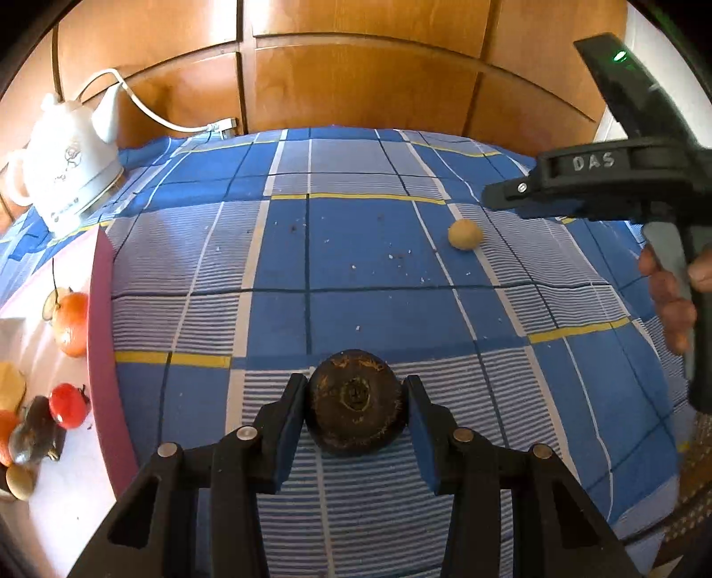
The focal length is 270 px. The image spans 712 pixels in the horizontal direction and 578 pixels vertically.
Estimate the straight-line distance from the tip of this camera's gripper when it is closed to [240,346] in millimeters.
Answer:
62

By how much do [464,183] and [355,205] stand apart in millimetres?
147

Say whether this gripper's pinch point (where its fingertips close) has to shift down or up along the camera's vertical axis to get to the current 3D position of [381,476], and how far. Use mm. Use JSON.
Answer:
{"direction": "down", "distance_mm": 37}

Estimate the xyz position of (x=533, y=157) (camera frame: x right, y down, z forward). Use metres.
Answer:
(0.395, -0.337, 0.434)

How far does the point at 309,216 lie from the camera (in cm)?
20.7

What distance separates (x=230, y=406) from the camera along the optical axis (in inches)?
4.51

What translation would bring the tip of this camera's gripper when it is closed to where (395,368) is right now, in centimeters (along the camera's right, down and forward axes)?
(2.1, -0.5, 0.6)

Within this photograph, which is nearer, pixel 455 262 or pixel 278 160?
pixel 455 262

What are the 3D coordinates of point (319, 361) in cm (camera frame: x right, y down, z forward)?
(-1.7, 2.6, 13.5)

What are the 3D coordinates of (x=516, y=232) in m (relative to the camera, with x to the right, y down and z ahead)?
(0.161, -0.077, 0.228)

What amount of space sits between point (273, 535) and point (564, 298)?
0.256 m

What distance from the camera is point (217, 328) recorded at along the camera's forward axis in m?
0.139

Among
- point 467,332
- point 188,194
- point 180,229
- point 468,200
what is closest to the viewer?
point 467,332

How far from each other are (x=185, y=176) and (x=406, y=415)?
31.8 centimetres

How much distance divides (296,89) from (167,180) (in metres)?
0.240

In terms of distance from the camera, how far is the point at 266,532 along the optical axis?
0.265 ft

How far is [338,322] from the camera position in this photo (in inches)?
5.92

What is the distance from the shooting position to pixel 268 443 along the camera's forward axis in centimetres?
7.0

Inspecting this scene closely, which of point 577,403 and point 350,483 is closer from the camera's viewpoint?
point 350,483

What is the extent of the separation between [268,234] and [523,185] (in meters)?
0.175

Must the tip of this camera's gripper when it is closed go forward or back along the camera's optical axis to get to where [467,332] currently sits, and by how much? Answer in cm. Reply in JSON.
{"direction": "forward", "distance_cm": 2.3}

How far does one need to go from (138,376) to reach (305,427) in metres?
0.099

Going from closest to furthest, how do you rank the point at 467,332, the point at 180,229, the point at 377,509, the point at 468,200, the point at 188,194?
the point at 377,509 → the point at 467,332 → the point at 180,229 → the point at 188,194 → the point at 468,200

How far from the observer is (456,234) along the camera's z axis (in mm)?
193

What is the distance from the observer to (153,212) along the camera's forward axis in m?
0.197

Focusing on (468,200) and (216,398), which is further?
(468,200)

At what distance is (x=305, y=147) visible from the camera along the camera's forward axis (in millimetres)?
291
